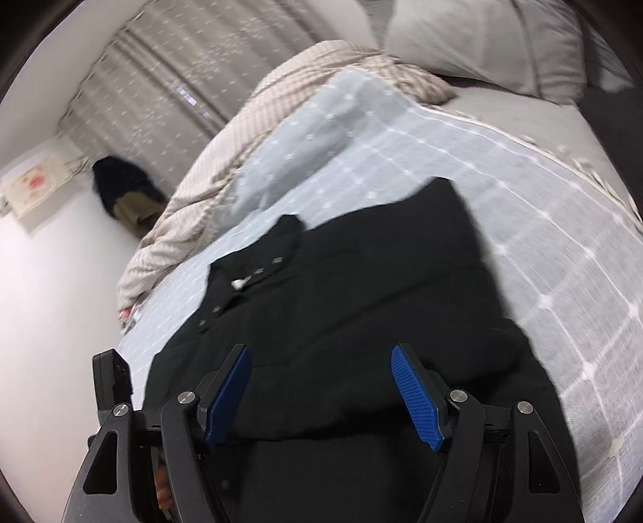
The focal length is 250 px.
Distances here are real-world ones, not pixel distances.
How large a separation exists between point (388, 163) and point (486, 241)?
24.9cm

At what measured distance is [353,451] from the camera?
153 mm

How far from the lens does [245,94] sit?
1.47 metres

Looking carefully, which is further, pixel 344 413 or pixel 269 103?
pixel 269 103

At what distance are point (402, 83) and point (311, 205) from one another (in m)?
0.37

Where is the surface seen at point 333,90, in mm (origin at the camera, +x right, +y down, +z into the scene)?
(27, -476, 483)

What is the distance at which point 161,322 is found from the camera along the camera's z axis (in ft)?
2.07

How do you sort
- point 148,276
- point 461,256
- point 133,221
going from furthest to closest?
point 133,221 > point 148,276 > point 461,256

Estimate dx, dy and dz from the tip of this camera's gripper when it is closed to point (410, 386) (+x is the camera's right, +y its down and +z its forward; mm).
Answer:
(34, 6, -40)

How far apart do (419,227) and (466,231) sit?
5.0cm

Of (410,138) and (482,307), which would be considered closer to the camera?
(482,307)

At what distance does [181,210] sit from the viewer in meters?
0.73

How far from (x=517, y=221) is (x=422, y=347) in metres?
0.17

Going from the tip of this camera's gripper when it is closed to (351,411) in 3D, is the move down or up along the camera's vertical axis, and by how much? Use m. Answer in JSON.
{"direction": "down", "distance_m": 0.053}

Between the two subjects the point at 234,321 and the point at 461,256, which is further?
the point at 234,321

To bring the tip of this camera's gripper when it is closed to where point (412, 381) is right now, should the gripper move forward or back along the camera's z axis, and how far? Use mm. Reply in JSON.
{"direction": "back", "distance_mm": 41}

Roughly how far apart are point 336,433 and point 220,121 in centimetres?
213.8

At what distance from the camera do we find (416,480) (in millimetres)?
115

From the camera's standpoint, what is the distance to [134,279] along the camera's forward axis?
2.820ft

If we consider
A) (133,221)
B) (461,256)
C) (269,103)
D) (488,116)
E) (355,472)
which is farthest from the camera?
(133,221)

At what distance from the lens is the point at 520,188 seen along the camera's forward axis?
196mm

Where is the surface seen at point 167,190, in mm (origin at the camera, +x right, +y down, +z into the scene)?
(-1381, -814, 1786)

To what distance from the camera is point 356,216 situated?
305 millimetres

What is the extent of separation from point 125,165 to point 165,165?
41.8cm

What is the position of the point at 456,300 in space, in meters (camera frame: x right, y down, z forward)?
(0.097, 0.014, 0.161)

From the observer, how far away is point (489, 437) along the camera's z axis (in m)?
0.06

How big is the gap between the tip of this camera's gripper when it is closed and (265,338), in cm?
16.4
